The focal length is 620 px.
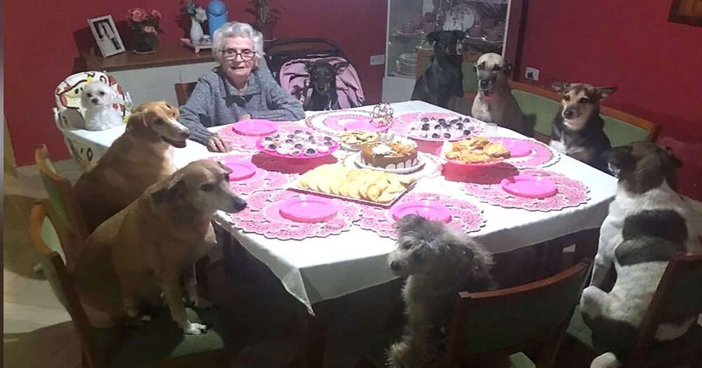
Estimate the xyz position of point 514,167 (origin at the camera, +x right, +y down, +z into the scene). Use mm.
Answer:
(526, -54, 1983)

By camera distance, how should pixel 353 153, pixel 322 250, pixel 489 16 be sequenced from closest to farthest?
pixel 322 250
pixel 353 153
pixel 489 16

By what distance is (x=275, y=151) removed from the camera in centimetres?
196

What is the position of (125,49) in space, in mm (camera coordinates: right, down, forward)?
(-1322, -791, 3617)

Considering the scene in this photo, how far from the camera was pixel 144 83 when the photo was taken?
3.40 meters

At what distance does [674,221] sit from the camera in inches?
63.0

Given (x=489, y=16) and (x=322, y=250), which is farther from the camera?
(x=489, y=16)

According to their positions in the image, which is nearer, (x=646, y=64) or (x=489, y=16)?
(x=646, y=64)

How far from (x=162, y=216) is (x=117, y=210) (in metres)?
0.47

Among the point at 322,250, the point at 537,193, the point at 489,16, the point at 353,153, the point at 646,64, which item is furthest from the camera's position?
the point at 489,16

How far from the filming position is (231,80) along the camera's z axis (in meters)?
2.54

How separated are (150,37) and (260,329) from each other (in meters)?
2.03

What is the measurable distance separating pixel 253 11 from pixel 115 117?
1.76 m

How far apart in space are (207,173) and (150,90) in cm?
211

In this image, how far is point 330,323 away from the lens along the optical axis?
7.33 ft

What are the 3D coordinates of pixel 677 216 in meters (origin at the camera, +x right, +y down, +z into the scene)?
(0.85, 0.08, 1.61)

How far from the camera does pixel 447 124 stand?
226cm

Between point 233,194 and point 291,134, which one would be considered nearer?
point 233,194

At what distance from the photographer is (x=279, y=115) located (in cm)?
251

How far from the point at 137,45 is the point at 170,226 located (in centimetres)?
232

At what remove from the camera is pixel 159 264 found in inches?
61.6

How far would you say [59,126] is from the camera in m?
2.61

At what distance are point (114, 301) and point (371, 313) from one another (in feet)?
3.22
